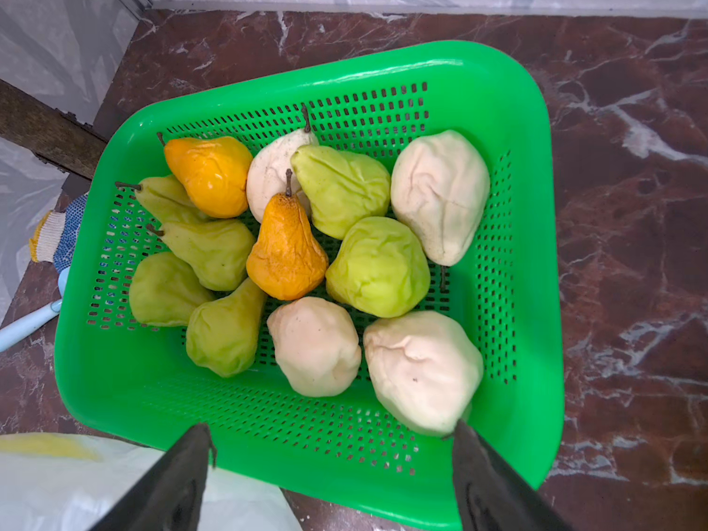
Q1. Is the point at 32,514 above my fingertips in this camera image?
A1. No.

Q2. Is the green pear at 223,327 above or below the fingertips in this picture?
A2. In the picture, the green pear at 223,327 is above the fingertips.

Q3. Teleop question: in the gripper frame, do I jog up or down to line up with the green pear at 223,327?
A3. It's down in the gripper's frame.

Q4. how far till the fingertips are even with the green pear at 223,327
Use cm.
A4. Around 14.3 cm to go.

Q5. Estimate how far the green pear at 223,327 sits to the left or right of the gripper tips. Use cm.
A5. About 8.6 cm left, I think.

